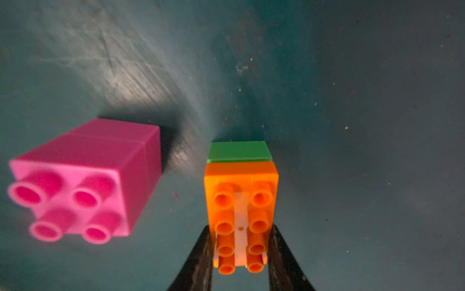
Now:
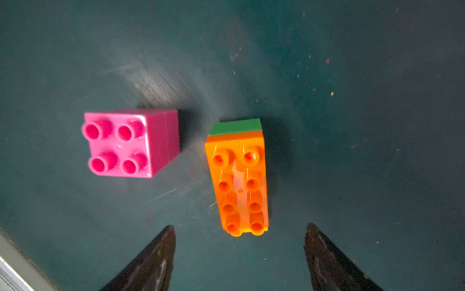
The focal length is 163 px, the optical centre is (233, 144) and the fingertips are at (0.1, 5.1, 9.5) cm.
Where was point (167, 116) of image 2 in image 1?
[147, 145]
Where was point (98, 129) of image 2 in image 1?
[38, 194]
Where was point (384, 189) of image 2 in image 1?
[366, 214]
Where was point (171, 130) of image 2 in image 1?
[151, 156]
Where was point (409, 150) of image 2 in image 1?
[399, 184]
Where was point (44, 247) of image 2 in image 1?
out of view
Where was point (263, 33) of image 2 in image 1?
[285, 44]
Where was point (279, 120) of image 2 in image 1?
[285, 148]
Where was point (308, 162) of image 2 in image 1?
[306, 189]
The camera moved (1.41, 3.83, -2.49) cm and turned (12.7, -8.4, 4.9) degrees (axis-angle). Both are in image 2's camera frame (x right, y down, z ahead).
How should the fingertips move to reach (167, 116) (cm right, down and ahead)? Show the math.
In image 1: (147, 145)
Lens distortion: small
With the camera's turn undone = (147, 145) rotated by (-12.7, 8.4, -4.9) degrees = (175, 187)
Disparity in y = 187 - 116 = 71 px
Pixels from centre = 187 - 144 = 43 px
Depth = (focal length * move down - pixels from centre * move ahead) / disparity = (163 * 3.83 - 43 * (-2.49)) / 71 = (624.29 - (-107.07)) / 71 = 731.36 / 71 = 10.3 cm
Right of the camera: about -4.2 cm
Down from the camera: about -1.6 cm
Offset = (right, down, depth) - fingertips = (-4.2, -1.6, 10.3) - (0.1, 5.1, 9.5) = (-4.3, -6.7, 0.8) cm
Is that point where the fingertips would close? no
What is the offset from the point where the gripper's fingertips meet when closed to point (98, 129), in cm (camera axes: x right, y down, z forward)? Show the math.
In image 1: (38, 194)
Lens distortion: small
With the camera's turn undone = (38, 194) rotated by (-12.7, 8.4, -4.9) degrees = (78, 241)
Disparity in y = 241 - 129 = 112 px
Pixels from centre = 241 - 144 = 97 px
Depth = (focal length * move down - pixels from centre * move ahead) / disparity = (163 * 3.83 - 97 * (-2.49)) / 112 = (624.29 - (-241.53)) / 112 = 865.82 / 112 = 7.7 cm
Right of the camera = (x - centre x) * depth / focal length = (98 - 233) * 7.7 / 163 = -6.4 cm
Down from the camera = (y - centre y) * depth / focal length = (129 - 144) * 7.7 / 163 = -0.7 cm
Offset = (right, down, depth) - fingertips = (-6.4, -0.7, 7.7) - (0.1, 5.1, 9.5) = (-6.5, -5.8, -1.8) cm
Is that point where the fingertips would close? no
